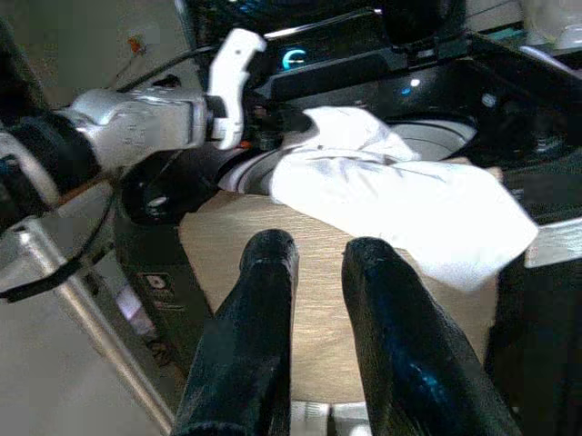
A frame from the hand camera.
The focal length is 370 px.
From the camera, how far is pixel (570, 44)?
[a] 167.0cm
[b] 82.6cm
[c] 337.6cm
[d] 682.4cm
b
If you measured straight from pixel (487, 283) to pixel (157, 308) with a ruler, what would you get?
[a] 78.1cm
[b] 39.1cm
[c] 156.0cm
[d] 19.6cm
b
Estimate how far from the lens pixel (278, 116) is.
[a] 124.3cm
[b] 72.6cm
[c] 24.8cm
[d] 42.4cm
d
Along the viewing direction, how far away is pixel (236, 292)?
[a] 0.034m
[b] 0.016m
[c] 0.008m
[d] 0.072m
d
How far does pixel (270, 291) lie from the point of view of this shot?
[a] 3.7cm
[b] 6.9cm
b
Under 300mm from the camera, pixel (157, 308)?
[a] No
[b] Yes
a
